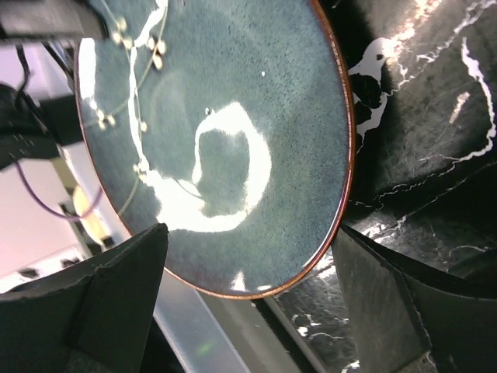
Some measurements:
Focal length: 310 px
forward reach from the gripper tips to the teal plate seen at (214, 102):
0.08 metres
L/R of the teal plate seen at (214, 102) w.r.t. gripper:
left
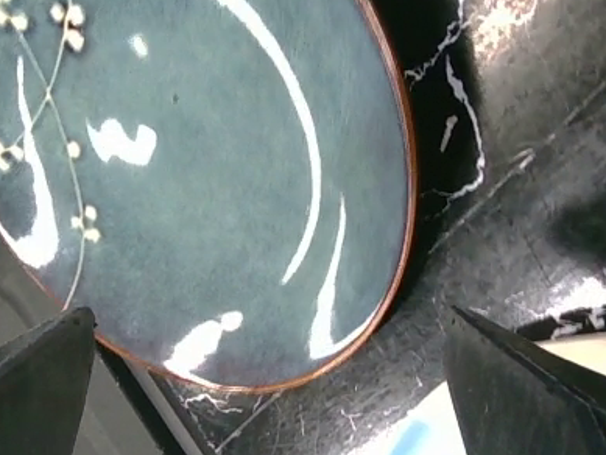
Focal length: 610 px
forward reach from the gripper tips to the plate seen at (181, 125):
0.10 metres
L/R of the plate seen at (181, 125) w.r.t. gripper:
left
